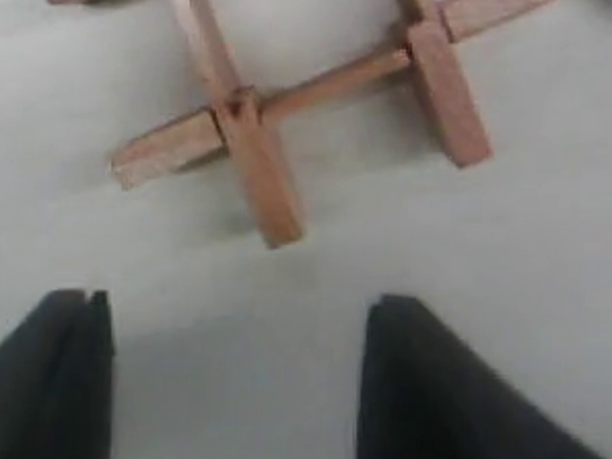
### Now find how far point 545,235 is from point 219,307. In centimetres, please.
6.0 centimetres

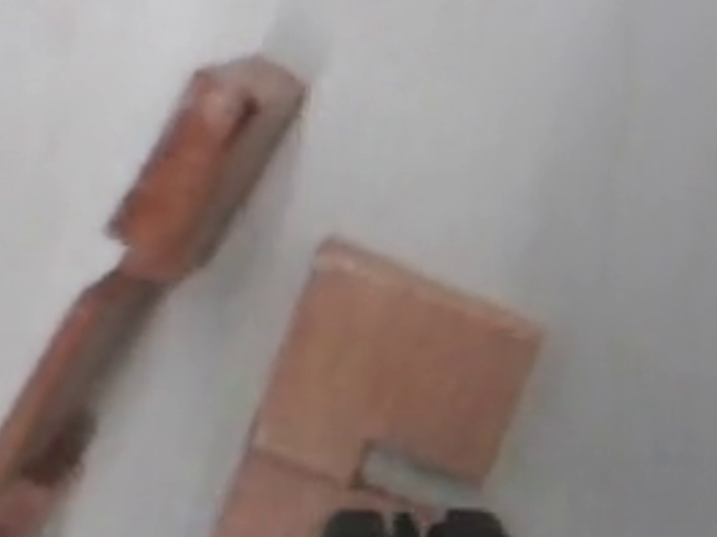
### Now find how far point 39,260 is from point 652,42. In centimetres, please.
6.8 centimetres

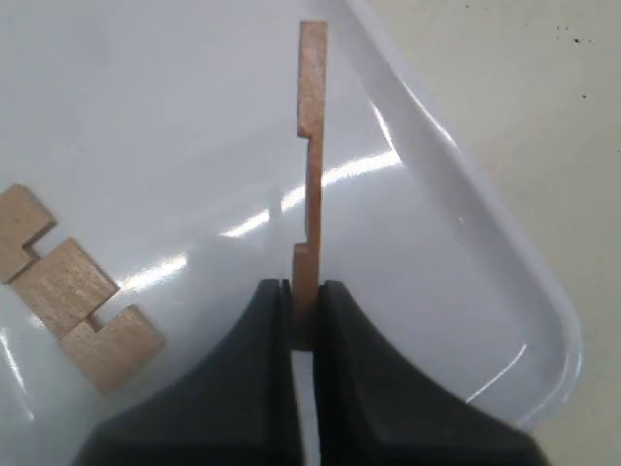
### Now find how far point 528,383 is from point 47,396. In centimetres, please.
17.0 centimetres

